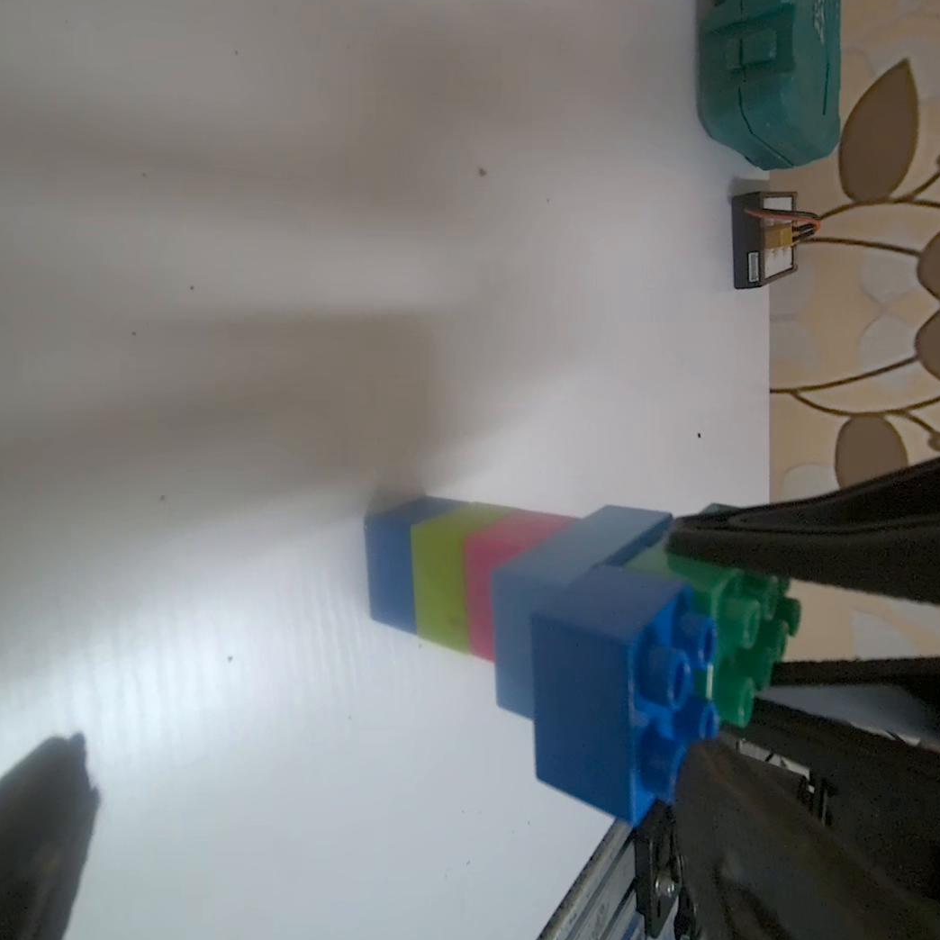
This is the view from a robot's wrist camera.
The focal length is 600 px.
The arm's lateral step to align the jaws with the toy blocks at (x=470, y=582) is 2.3 cm to the right.
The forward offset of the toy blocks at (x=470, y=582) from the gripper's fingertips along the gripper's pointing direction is 6.3 cm.
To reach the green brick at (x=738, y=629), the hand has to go right.
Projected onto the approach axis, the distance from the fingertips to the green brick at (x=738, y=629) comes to 3.3 cm.
